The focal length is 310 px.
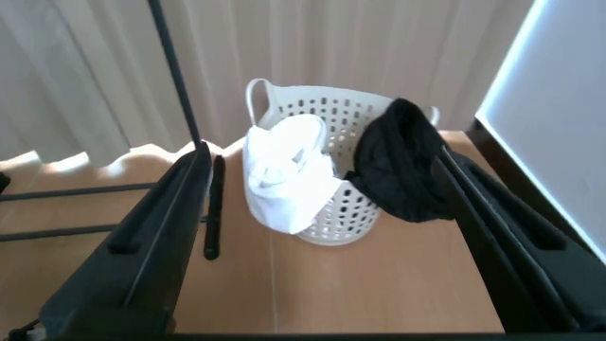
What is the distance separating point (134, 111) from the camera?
104.1cm

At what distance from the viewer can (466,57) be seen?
1.010m

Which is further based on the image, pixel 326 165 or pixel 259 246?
pixel 259 246

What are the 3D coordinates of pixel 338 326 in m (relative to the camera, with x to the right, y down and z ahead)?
(0.089, 0.373, 0.726)

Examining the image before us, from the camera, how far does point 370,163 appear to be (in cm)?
61.5

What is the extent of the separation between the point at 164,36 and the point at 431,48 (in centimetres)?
79.1

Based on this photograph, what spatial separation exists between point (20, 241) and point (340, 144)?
1.011 meters

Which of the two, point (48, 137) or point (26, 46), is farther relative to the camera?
point (48, 137)

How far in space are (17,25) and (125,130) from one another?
403mm

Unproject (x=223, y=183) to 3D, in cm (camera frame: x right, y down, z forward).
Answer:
(-26.4, 4.6, 105.2)

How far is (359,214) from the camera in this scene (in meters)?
0.738

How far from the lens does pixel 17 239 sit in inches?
35.16

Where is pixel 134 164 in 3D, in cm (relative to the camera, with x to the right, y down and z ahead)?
(-61.4, -2.0, 112.8)

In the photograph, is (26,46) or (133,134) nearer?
(26,46)

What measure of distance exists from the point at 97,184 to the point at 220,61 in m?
0.614

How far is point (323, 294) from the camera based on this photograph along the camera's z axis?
0.782 metres

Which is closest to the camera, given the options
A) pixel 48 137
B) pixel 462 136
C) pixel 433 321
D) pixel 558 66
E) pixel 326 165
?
pixel 326 165

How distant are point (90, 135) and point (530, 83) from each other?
4.644ft

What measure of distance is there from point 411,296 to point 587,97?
0.688 metres

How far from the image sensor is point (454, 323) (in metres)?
0.730

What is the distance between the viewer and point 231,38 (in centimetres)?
93.0

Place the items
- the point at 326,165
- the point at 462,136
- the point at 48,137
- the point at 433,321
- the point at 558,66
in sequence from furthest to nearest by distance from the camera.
1. the point at 462,136
2. the point at 48,137
3. the point at 558,66
4. the point at 433,321
5. the point at 326,165

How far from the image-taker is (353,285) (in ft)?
2.612
